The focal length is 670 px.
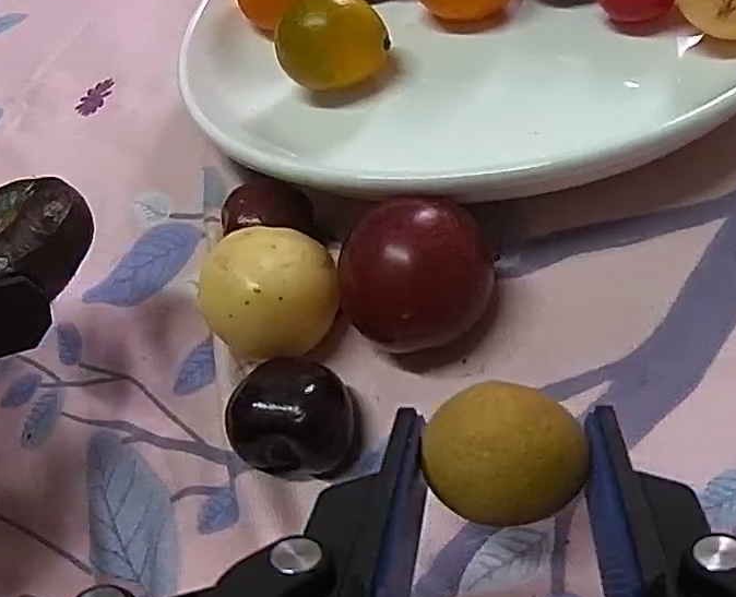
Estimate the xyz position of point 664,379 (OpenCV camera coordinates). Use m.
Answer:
(0.073, 0.021, 0.154)

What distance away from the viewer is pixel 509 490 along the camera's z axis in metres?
0.10

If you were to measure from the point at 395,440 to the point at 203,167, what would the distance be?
174mm

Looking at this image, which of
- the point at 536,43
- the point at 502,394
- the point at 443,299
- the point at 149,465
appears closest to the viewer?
the point at 502,394

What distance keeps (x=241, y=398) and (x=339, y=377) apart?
0.03 m

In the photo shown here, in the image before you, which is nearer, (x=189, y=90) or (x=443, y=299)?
(x=443, y=299)

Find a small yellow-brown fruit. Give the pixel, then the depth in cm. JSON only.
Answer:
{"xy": [506, 453], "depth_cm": 10.5}

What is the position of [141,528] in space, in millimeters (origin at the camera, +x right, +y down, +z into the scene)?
(-66, 64, 174)

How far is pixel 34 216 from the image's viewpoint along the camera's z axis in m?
0.17

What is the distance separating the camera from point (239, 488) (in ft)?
0.56

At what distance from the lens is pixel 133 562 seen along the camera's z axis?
168 millimetres

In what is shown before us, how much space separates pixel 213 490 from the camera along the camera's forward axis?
17.5 centimetres

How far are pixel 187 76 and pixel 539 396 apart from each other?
18.9cm

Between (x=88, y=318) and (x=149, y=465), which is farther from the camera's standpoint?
(x=88, y=318)

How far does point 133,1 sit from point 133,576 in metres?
0.35

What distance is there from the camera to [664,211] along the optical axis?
0.18m

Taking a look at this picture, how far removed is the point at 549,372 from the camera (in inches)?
6.52

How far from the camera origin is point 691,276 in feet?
0.55
